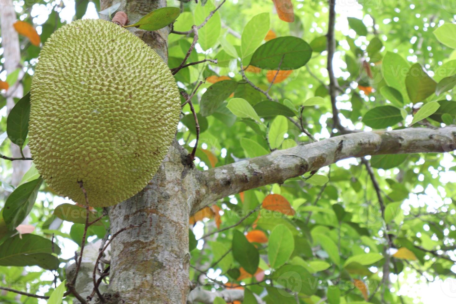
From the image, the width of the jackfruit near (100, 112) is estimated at 0.34 metres.
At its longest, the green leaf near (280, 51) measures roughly 0.15 metres.
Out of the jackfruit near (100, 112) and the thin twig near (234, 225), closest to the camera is the jackfruit.
